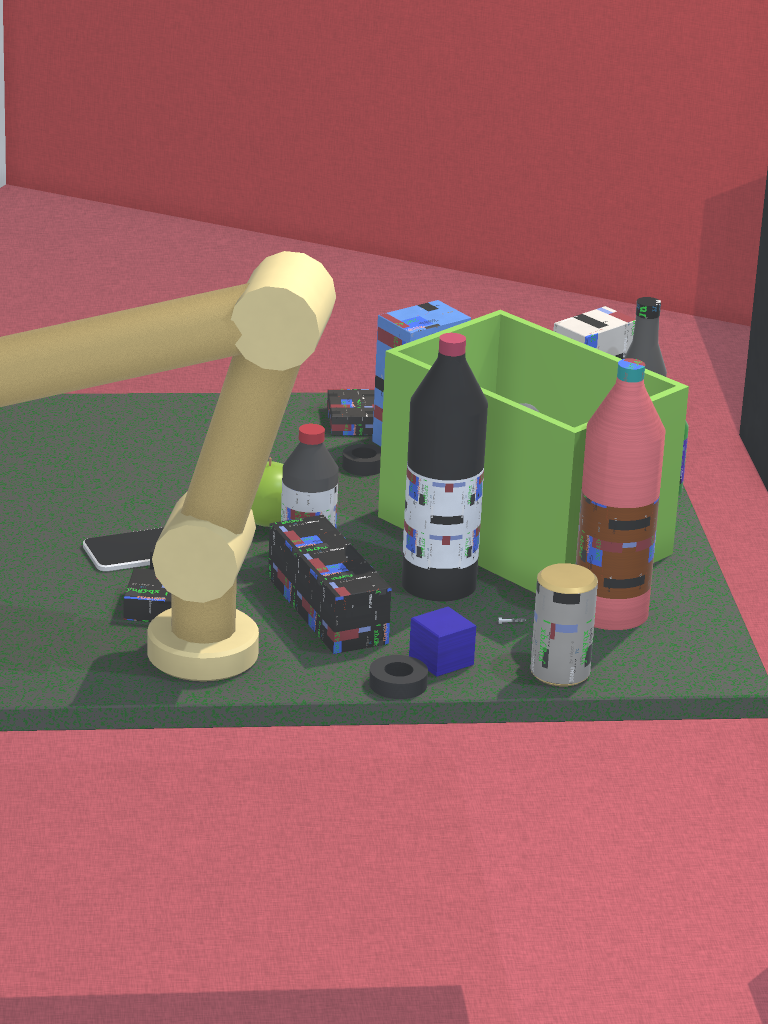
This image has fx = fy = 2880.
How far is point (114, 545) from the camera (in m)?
3.396
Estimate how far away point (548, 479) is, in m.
3.279
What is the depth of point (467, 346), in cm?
350.4
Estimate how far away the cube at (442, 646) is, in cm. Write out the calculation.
Real size ≈ 7.6 cm
Edges: (442, 608), (442, 674)
Size in the image = 674 − 608 = 66 px
Distance = focal length × real size / size in the image = 2880 × 7.6 / 66 = 331.6 cm
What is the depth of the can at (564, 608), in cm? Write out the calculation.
Real size ≈ 13.4 cm
Edges: (558, 685), (568, 564)
Size in the image = √((568 − 558)² + (685 − 564)²) = 121 px
Distance = focal length × real size / size in the image = 2880 × 13.4 / 121 = 318.9 cm
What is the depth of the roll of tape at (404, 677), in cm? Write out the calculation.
Real size ≈ 6.3 cm
Edges: (369, 677), (427, 677)
Size in the image = 427 − 369 = 58 px
Distance = focal length × real size / size in the image = 2880 × 6.3 / 58 = 312.8 cm
